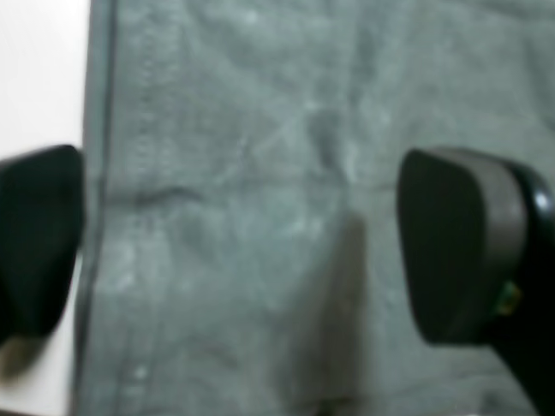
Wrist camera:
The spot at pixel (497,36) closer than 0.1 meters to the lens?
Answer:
no
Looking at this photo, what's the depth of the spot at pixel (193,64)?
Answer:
9.3 centimeters
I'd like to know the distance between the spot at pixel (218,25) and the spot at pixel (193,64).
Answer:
1.3 centimeters
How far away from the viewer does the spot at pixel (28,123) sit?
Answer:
9.2 centimeters
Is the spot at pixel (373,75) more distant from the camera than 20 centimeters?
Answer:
no
